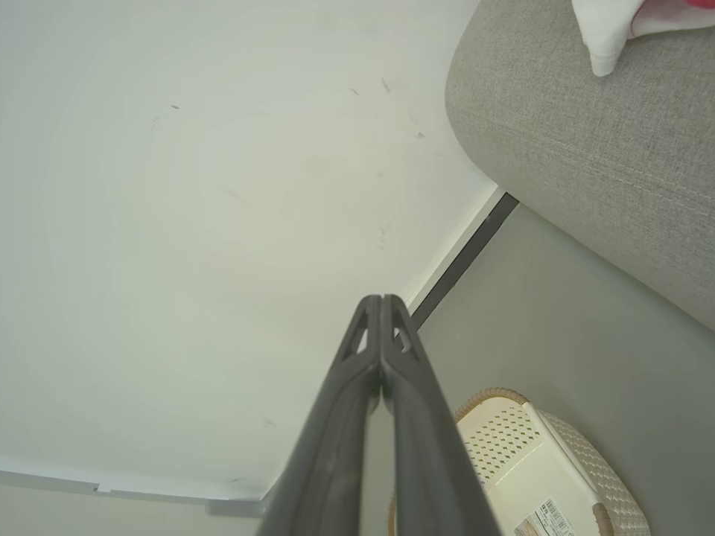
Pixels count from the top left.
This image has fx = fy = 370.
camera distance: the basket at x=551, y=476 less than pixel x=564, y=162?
no

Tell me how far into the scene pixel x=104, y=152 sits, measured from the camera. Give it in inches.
22.5 in

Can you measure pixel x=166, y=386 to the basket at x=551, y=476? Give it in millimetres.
789 mm

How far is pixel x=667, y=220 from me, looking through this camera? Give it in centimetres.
17.7 cm

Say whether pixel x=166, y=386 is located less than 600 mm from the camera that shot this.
no

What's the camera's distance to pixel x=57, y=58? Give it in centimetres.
50.4 cm

